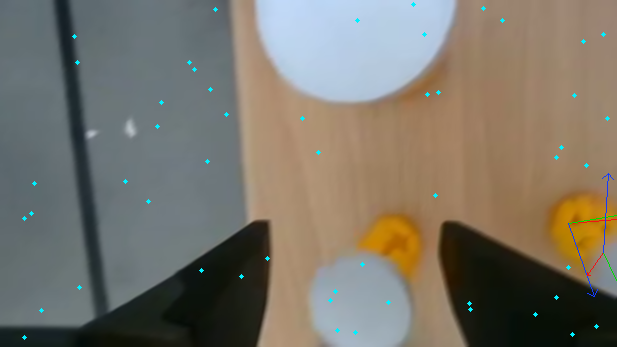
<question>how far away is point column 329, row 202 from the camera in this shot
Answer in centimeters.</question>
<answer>Around 16.2cm.</answer>
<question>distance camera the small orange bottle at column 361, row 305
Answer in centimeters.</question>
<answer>About 9.9cm from the camera.</answer>
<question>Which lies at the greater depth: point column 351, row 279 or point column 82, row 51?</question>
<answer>It would be point column 82, row 51.</answer>
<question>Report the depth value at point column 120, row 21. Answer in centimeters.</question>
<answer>132.7cm.</answer>
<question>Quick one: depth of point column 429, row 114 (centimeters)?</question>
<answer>About 14.7cm from the camera.</answer>
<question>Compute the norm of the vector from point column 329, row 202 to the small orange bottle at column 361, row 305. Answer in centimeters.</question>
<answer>Somewhere around 6.6cm.</answer>
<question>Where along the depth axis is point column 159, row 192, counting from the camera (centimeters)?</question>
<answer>135.6cm from the camera.</answer>
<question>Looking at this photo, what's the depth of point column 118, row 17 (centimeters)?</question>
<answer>Roughly 133.0cm from the viewpoint.</answer>
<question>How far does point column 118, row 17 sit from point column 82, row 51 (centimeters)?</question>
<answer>About 18.0cm.</answer>
